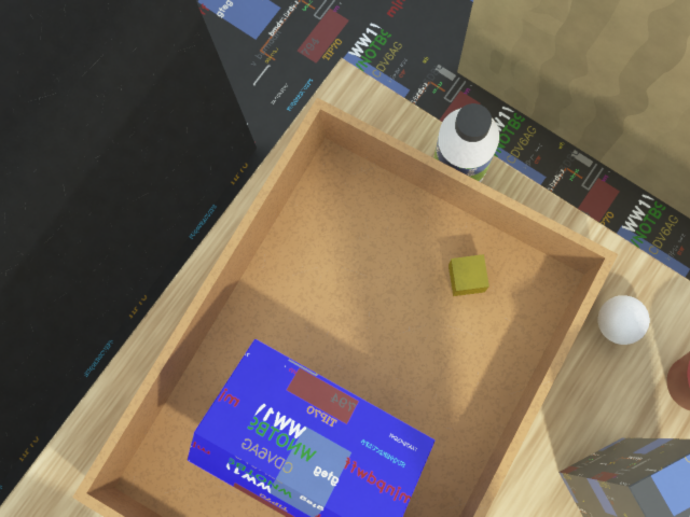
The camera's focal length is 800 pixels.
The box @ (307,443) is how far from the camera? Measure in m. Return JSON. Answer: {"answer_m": 0.615}
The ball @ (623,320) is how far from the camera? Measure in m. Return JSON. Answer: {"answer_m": 0.702}
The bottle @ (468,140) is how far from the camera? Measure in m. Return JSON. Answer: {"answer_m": 0.677}
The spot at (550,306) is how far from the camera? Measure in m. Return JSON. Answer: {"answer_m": 0.748}
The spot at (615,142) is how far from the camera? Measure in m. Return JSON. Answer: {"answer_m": 1.353}
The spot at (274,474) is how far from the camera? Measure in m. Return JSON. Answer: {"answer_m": 0.596}
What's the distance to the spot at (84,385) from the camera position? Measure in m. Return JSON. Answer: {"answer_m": 1.394}
